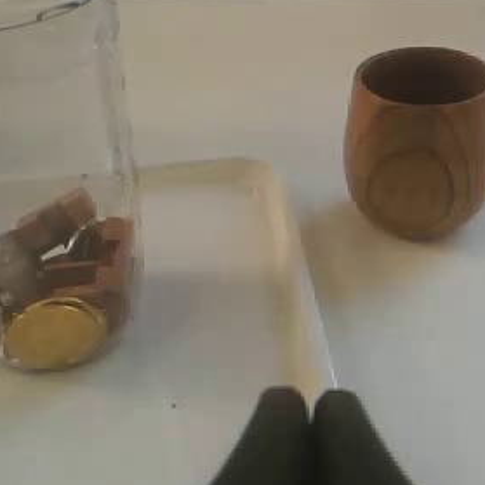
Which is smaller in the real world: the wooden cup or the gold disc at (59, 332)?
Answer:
The gold disc.
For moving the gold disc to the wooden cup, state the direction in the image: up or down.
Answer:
Up.
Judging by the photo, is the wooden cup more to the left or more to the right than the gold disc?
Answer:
Right.
